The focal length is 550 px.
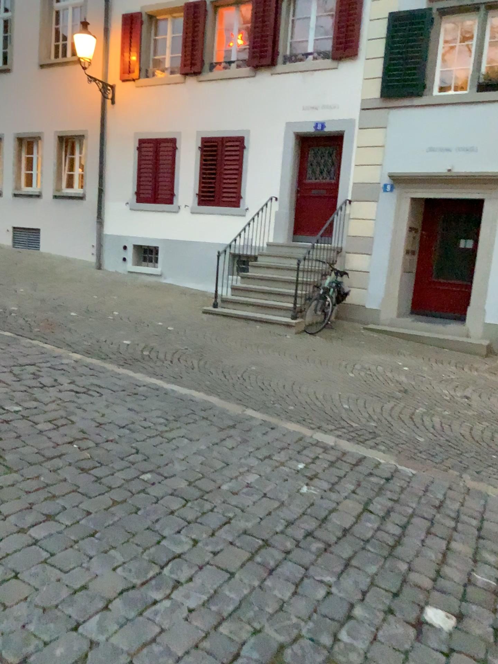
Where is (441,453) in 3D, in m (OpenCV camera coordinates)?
(1.56, 1.04, 4.45)

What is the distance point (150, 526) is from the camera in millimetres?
2582

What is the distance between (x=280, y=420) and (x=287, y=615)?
2.56 meters

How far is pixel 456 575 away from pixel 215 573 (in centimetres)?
117

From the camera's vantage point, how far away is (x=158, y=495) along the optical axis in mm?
2908

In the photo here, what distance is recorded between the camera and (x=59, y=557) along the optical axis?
87.8 inches

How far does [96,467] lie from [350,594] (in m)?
1.57

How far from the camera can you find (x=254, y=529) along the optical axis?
8.91ft

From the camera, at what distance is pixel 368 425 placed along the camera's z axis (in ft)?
15.9

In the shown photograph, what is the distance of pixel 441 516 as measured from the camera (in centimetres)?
327

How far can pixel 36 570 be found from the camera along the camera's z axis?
2.12 metres

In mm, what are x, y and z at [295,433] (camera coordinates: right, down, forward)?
(378, 860, 4363)

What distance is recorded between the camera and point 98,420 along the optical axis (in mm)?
3893

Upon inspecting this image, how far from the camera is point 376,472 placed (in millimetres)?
3816

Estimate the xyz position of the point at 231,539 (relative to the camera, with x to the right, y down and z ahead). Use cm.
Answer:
(-8, 101, 258)

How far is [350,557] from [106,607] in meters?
1.17

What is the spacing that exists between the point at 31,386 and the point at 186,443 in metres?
1.48
